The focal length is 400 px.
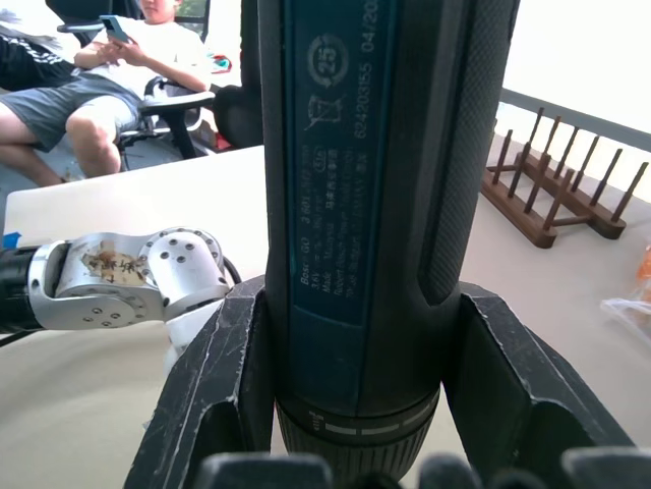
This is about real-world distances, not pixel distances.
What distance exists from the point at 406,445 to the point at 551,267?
0.42 metres

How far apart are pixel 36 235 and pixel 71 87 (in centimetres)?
124.6

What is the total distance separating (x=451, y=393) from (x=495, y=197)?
49.9 cm

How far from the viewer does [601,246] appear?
0.47 meters

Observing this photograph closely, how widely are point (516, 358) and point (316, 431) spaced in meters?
0.04

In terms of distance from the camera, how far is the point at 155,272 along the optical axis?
0.27 meters

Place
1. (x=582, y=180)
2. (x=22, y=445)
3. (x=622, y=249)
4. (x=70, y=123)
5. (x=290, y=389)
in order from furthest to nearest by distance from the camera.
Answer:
1. (x=70, y=123)
2. (x=582, y=180)
3. (x=622, y=249)
4. (x=22, y=445)
5. (x=290, y=389)

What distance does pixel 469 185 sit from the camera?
0.06 metres

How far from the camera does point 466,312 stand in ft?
0.25

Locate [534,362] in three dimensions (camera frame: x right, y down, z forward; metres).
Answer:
(0.032, 0.018, 0.062)

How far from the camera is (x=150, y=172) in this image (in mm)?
580

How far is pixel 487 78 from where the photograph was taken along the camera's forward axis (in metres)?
0.06

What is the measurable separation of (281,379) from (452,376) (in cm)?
3.5

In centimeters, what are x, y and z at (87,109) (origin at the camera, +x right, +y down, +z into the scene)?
(-74.2, -42.3, 123.2)

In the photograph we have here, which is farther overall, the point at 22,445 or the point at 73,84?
the point at 73,84

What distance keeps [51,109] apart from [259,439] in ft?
5.54

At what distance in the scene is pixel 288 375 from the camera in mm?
78

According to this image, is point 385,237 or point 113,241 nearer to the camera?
point 385,237

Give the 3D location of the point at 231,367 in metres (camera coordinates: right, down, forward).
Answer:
(-0.014, 0.019, 0.061)

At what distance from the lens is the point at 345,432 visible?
0.253 ft

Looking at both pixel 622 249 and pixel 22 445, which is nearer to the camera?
pixel 22 445

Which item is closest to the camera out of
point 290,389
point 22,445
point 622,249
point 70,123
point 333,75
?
point 333,75

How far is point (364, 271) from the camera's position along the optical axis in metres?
0.06
